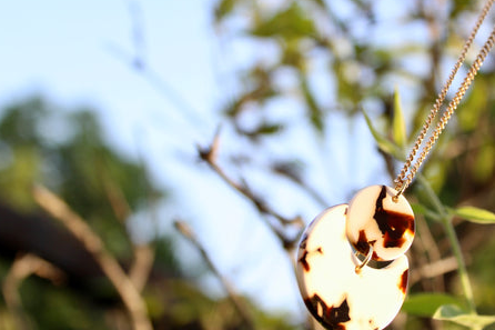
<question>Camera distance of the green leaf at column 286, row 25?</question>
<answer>19 inches or so.</answer>
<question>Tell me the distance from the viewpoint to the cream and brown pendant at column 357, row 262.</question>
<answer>That's 11 inches.</answer>
